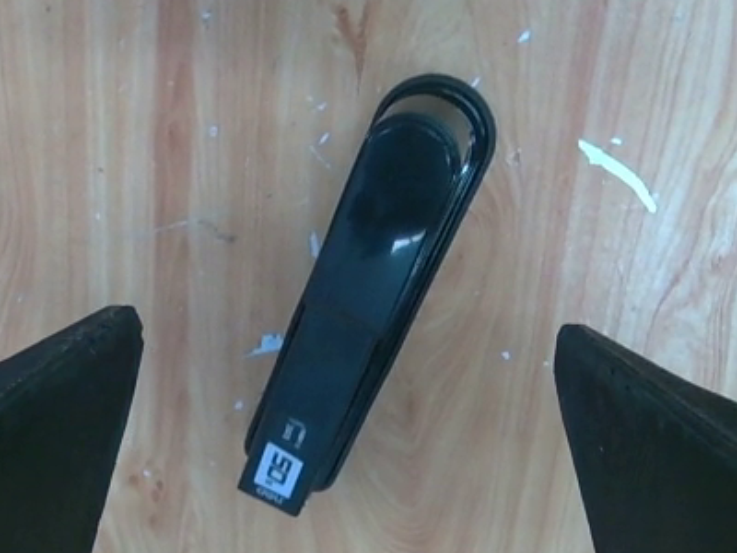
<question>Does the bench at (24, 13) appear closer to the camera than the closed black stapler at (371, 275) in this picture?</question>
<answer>Nope</answer>
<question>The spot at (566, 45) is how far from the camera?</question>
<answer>23 cm</answer>
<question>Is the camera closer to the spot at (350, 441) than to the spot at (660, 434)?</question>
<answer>Nope</answer>
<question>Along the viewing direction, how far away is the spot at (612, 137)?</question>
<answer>24 cm</answer>
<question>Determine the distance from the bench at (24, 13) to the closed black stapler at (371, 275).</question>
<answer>17 cm</answer>
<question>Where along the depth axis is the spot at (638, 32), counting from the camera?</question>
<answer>23 cm</answer>
